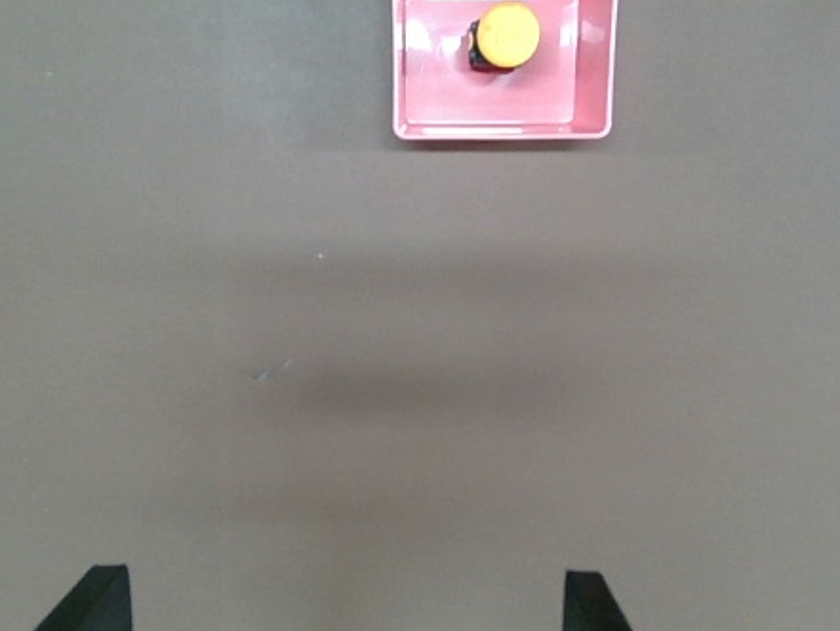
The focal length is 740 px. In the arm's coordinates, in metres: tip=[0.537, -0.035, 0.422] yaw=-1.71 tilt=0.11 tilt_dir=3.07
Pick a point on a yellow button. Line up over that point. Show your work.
Yellow button: at (509, 31)
Where the gripper would land: (378, 275)
Gap right in the image ≈ 0.086 m
Gap up in the image ≈ 0.167 m
Image right, in the arm's axes = (cos(yaw), sin(yaw)) = (cos(-1.71), sin(-1.71)) = (-0.139, -0.990)
Image up, in the arm's axes = (-sin(yaw), cos(yaw)) = (0.990, -0.139)
Move = gap right × image right + gap up × image up = 0.086 × (-0.139, -0.990) + 0.167 × (0.990, -0.139) = (0.153, -0.108) m
New position = tip + move = (0.537, -0.035) + (0.153, -0.108) = (0.690, -0.143) m
Distance to move = √(0.153² + (-0.108)²) = 0.187 m
Lined up before moving (within 0.02 m)? 0.187 ≥ 0.02, so no
